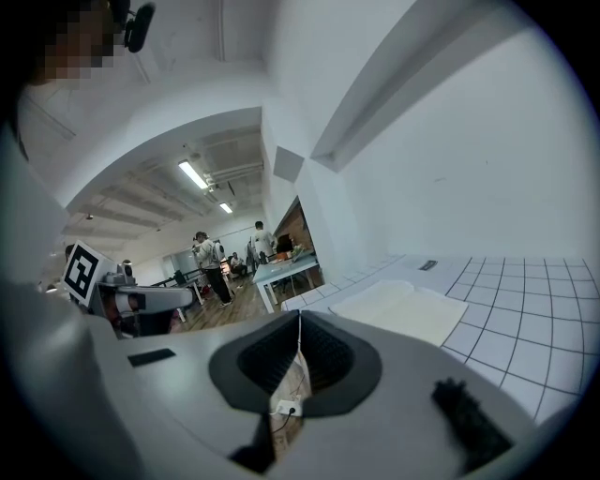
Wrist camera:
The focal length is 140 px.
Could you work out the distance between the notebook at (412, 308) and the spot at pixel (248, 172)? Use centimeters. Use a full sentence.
The direct distance between the notebook at (412, 308) and the spot at pixel (248, 172) works out to 365.2cm.
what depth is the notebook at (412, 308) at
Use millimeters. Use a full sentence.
The estimated depth of the notebook at (412, 308) from the camera is 256mm.
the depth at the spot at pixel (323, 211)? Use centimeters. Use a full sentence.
Along the camera's viewing axis, the spot at pixel (323, 211) is 88.0cm out.
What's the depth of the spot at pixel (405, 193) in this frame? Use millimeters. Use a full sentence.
The spot at pixel (405, 193) has a depth from the camera of 508mm.
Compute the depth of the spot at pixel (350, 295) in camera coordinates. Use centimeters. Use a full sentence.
The distance between the lens and the spot at pixel (350, 295) is 44.0cm.
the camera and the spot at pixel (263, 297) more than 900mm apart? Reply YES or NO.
YES
